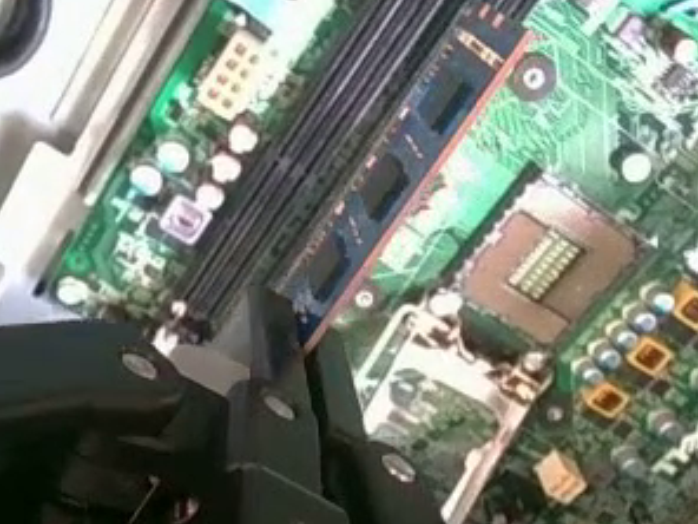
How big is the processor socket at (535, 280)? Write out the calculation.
Actual size ≈ 4.0 cm
Opposite edges: (501, 323), (591, 210)
Size in the image = sqrt((591 - 501)^2 + (323 - 210)^2) = 144 px
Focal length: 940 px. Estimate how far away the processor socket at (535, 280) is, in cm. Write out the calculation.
Distance from the camera = focal length * actual size / size in the image = 940 * 4.0 / 144 = 26.1 cm
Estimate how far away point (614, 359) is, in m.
0.28
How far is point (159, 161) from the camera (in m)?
0.24
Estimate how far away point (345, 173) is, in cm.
24.6
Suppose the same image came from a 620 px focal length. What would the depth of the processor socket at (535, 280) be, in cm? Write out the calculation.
Distance from the camera = focal length * actual size / size in the image = 620 * 4.0 / 144 = 17.2 cm
